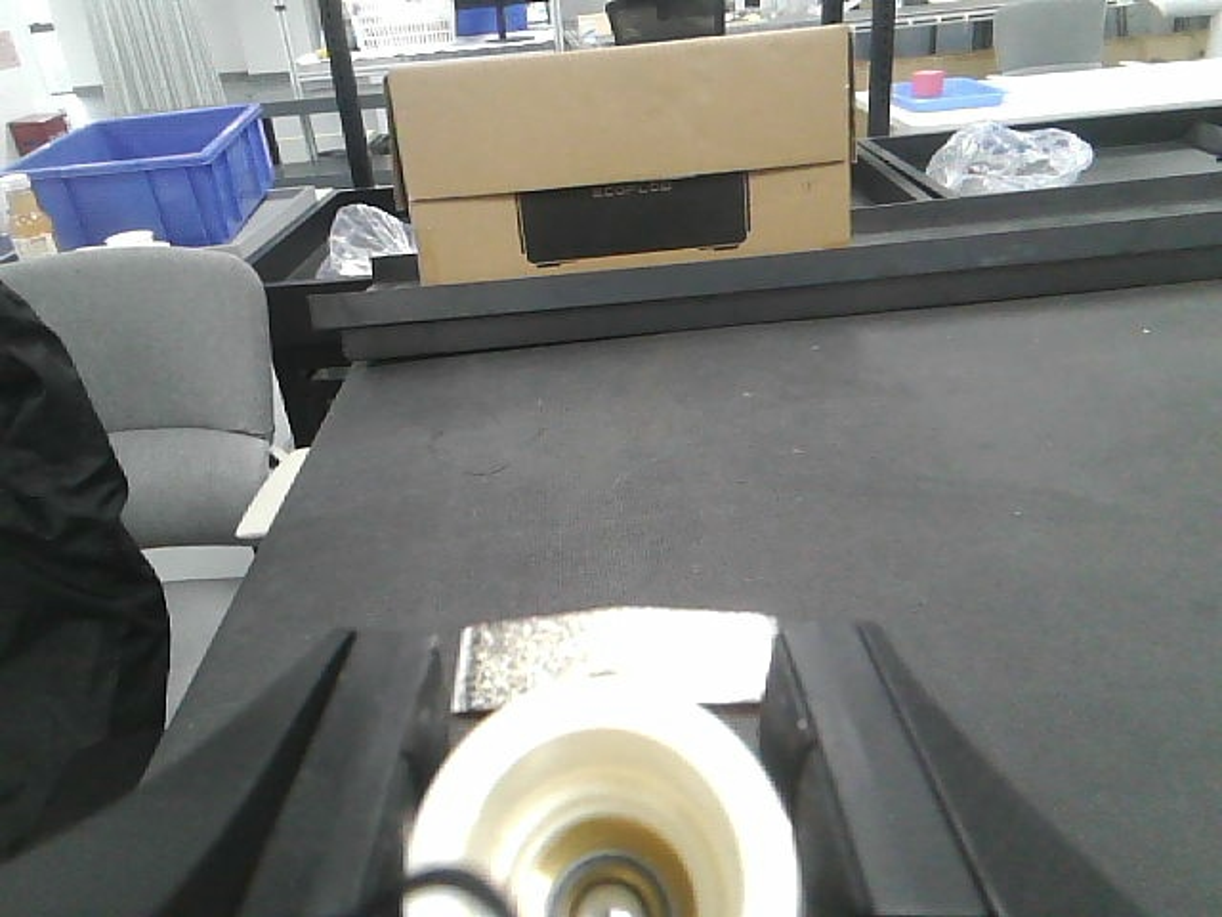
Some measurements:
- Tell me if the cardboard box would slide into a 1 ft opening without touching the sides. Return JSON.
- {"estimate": true}
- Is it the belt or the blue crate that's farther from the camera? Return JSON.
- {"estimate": "blue crate"}
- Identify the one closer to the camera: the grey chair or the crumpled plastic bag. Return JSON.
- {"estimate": "grey chair"}
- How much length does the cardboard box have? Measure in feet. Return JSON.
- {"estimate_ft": 1.5}
